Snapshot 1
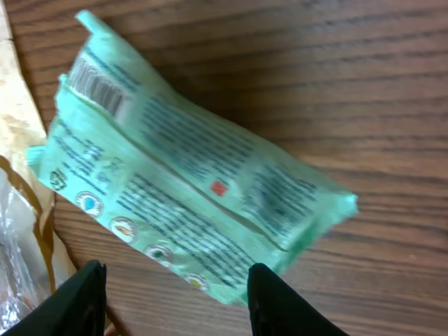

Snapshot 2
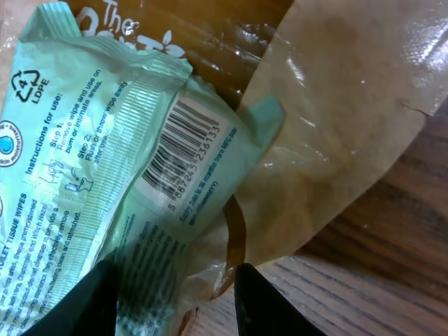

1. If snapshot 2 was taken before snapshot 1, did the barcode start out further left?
No
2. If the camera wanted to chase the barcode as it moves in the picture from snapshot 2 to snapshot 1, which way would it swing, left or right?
Left
